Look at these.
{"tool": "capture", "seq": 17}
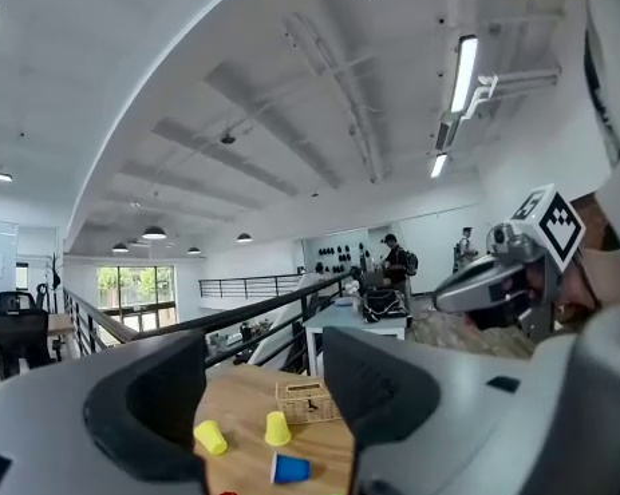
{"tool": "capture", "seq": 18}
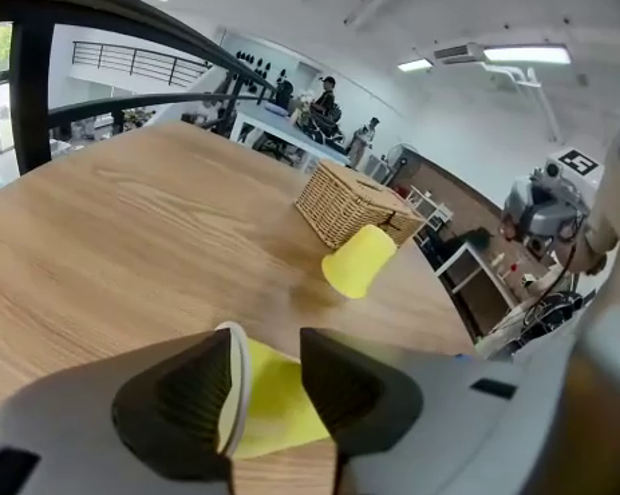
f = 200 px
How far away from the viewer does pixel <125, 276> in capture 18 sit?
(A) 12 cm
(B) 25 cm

A

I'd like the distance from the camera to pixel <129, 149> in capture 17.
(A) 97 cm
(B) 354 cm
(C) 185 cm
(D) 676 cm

A

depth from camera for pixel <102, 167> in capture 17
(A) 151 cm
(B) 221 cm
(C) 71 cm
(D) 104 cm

D

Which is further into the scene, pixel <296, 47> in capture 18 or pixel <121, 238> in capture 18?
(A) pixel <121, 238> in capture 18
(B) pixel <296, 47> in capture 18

B

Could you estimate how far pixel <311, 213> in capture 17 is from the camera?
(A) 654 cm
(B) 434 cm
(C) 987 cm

A

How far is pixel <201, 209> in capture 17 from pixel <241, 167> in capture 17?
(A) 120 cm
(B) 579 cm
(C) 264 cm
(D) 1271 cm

C

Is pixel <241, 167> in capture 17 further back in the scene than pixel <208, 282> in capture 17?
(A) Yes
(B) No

B

